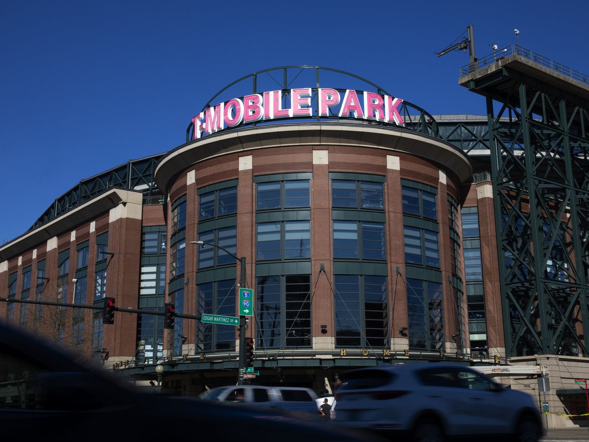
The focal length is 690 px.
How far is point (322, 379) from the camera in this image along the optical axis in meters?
43.9

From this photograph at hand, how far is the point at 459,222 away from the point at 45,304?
33.4 meters

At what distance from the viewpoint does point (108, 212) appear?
5884cm

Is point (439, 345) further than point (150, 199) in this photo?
No

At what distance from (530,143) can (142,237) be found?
103 feet

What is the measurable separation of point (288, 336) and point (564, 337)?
963 inches

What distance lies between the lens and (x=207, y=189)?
48.2 meters

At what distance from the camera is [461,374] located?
43.4ft

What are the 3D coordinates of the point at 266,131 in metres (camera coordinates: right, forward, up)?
(-1.84, 46.03, 5.93)

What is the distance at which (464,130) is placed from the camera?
7417cm

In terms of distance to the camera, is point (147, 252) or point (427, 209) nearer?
point (427, 209)

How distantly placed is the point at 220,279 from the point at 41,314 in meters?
20.1

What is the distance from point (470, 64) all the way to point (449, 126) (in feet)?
74.2

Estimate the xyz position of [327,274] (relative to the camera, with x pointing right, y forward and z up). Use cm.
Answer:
(211, 4354, -339)

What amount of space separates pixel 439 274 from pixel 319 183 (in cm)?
1040

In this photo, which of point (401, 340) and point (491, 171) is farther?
point (491, 171)

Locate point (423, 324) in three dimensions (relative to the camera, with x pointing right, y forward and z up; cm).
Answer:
(847, 4506, -674)

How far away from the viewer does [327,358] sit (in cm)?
4172

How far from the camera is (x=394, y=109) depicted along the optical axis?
48.5m

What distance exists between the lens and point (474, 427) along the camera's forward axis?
12.8 m

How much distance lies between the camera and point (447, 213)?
162ft
